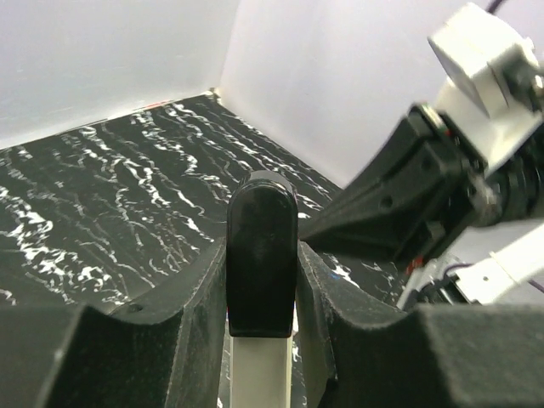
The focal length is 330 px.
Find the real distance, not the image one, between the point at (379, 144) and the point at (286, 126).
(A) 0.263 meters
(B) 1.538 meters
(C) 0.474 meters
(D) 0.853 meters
A
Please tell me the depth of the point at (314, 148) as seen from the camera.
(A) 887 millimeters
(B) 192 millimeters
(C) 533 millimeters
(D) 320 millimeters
A
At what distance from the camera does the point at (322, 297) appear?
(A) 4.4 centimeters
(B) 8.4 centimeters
B
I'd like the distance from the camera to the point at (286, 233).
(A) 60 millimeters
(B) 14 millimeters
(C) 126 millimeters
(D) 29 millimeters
C
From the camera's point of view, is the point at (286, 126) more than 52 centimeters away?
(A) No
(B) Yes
B
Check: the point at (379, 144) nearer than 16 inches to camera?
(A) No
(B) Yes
A
